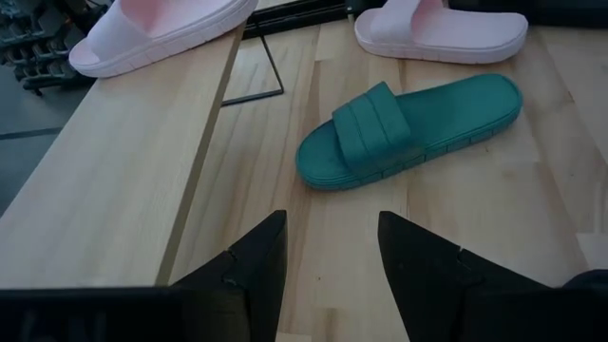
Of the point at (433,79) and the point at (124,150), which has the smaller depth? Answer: the point at (124,150)
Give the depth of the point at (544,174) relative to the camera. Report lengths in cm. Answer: approx. 31 cm
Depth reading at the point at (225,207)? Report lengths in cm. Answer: approx. 40 cm
